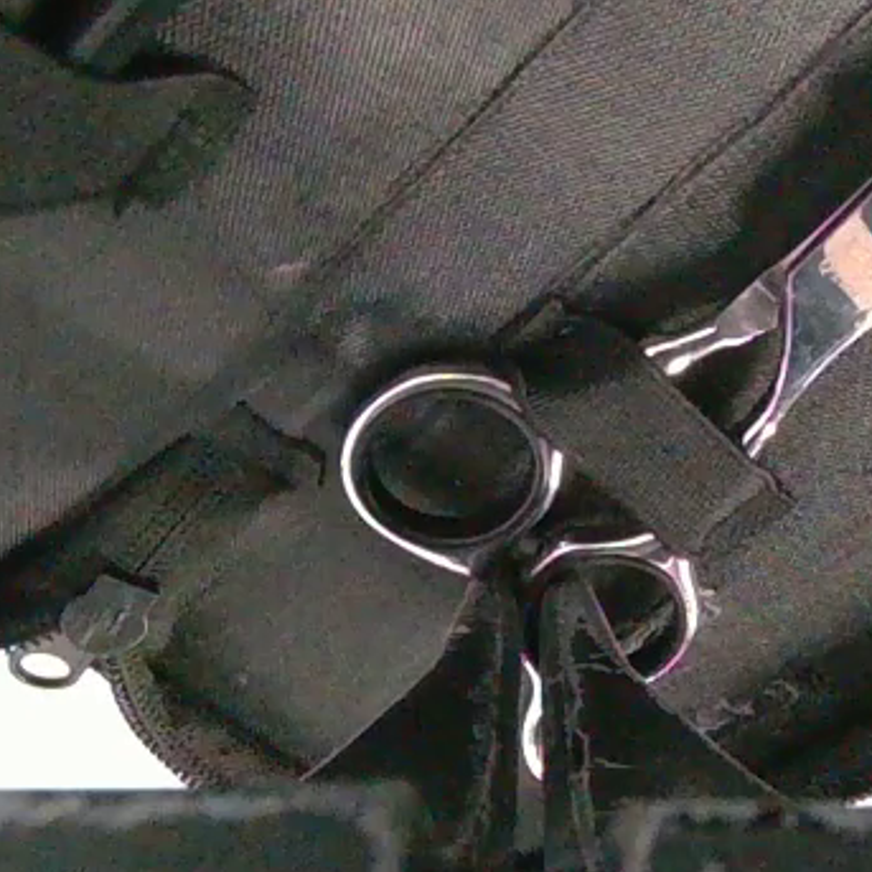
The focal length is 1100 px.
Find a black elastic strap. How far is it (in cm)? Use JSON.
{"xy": [636, 436], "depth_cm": 12.9}
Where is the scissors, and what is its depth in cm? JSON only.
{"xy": [824, 296], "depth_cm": 12.5}
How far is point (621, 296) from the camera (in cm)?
12.7
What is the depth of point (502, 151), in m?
0.115
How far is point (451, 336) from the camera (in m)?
0.129
